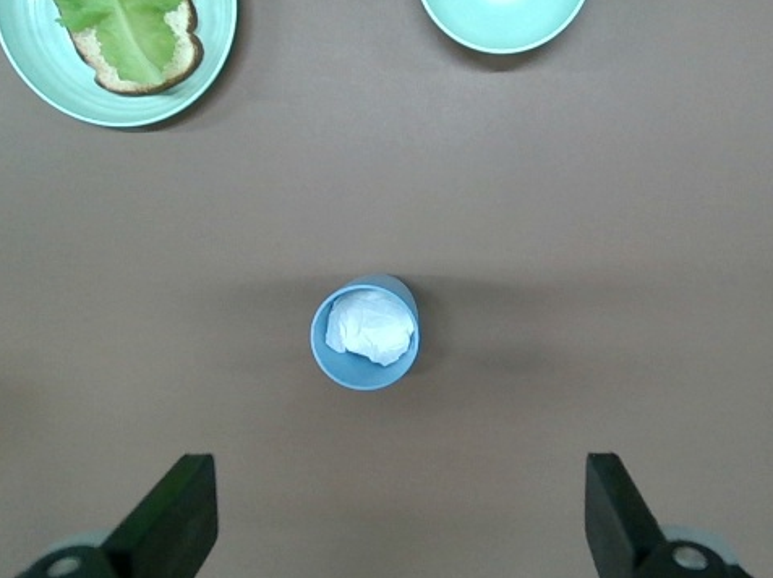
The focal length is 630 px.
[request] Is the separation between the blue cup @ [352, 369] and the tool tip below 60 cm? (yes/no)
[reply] Yes.
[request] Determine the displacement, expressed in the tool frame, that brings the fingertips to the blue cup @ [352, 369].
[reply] Left 6.0 cm, down 7.4 cm and forward 31.6 cm.
